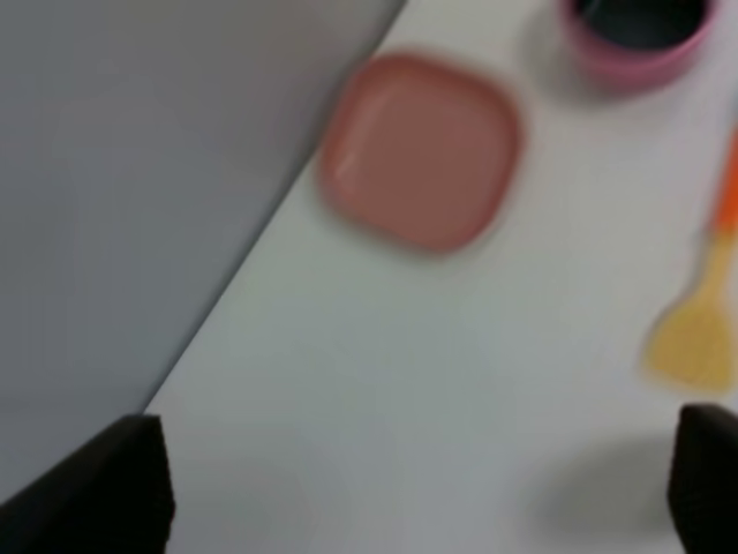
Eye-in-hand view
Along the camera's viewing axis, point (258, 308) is 505 mm out.
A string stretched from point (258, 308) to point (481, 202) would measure 175 mm.
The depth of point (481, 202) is 467 mm.
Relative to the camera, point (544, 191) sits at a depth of 454 mm.
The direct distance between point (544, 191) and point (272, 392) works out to 230 mm.
